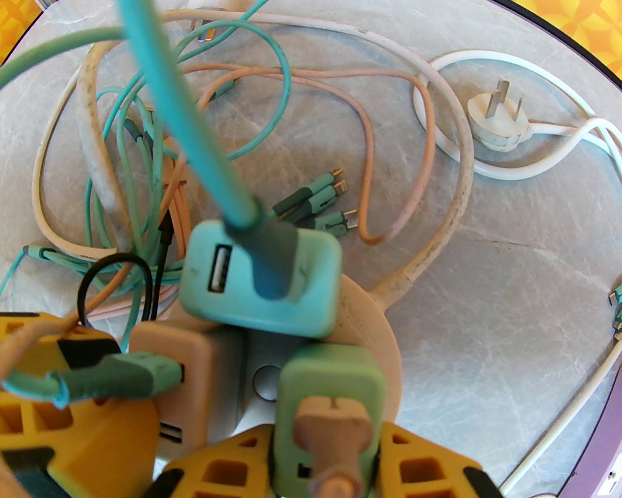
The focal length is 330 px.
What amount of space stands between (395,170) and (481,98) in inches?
2.58

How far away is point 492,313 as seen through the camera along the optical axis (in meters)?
0.148

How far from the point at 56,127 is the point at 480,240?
0.301 m

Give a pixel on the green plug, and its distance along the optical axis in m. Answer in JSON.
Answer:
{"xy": [326, 389], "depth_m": 0.069}

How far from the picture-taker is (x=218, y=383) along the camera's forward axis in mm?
83

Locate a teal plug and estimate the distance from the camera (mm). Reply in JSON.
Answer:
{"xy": [262, 277], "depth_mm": 68}

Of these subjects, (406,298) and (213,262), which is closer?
(213,262)

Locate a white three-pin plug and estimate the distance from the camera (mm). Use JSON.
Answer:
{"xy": [498, 122], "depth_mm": 130}

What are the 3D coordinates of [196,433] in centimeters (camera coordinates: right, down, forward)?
(-3.0, 4.3, 7.3)

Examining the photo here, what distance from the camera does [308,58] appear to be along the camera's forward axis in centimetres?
16.6

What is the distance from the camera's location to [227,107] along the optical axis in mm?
163

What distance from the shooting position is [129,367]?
6.1cm

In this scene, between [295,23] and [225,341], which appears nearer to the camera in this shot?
[225,341]

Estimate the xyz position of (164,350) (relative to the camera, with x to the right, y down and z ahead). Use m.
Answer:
(-0.038, 0.021, 0.075)

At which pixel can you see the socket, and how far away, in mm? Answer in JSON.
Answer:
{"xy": [370, 311], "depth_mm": 101}

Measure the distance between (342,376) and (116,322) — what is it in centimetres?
14.0

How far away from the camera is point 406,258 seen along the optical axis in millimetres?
152

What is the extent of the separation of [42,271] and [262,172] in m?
0.163

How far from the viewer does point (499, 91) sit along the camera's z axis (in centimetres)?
12.5

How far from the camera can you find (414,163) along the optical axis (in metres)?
0.157
